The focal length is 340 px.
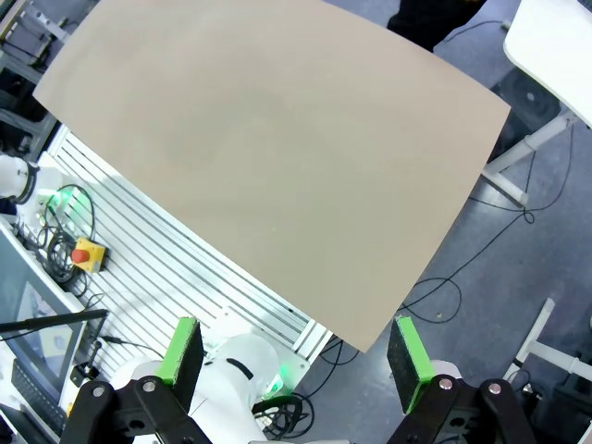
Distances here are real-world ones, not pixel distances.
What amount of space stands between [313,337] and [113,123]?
693mm

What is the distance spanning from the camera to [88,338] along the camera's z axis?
30.55 inches

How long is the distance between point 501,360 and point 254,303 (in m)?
1.324

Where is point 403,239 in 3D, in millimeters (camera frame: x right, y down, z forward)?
(194, 16, 595)

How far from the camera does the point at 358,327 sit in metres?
0.590

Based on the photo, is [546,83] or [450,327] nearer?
[546,83]

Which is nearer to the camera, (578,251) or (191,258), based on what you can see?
(191,258)

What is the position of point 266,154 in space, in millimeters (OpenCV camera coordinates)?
(-60, -146, 641)

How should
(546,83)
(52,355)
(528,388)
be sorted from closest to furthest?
(546,83)
(52,355)
(528,388)

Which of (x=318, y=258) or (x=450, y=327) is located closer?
(x=318, y=258)

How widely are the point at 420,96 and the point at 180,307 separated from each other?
28.63 inches

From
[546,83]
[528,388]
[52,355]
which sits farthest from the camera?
[528,388]

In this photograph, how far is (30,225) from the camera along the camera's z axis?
794mm

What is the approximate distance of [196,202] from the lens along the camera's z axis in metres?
0.650

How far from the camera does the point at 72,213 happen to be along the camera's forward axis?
84.5 centimetres

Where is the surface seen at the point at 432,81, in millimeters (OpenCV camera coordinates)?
(281, -309, 614)

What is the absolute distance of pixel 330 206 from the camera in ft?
2.023

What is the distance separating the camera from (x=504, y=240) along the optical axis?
139.3 centimetres

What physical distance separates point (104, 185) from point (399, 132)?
0.784m

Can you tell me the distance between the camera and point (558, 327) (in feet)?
4.278

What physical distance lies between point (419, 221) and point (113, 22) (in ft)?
3.222

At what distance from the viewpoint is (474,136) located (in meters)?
0.594

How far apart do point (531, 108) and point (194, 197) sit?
4.069 ft
